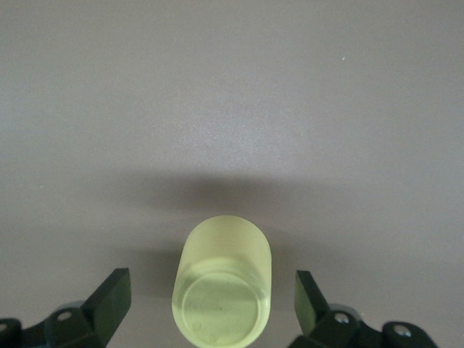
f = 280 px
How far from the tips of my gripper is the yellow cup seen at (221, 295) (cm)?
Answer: 1.1 cm
